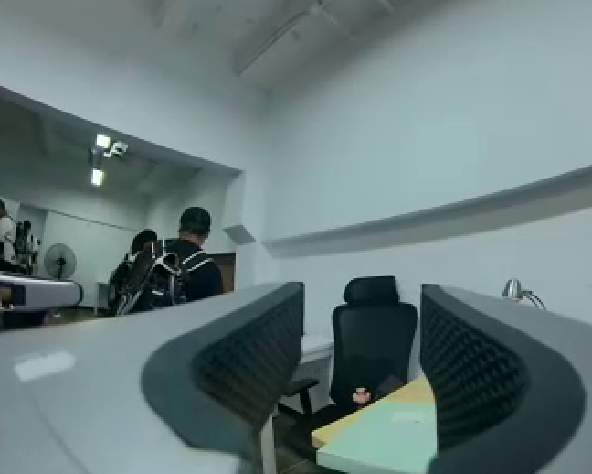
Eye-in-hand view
Q: From this vantage point, how far off is the surface at 417,202? Report lengths in feet.
A: 4.4 ft
Q: From this vantage point, how far off is the surface at 528,182? Report lengths in feet.
A: 2.9 ft
Q: From this vantage point, how far off is the surface at 490,268? Report lengths in feet.
A: 3.8 ft
Q: From this vantage point, how far off is the surface at 578,10? Report lengths in feet.
A: 1.9 ft
Q: From this vantage point, how far off is the surface at 240,185? Report lengths in feet.
A: 8.5 ft
Q: From this vantage point, how far off is the surface at 373,357? Report lengths in feet.
A: 4.9 ft
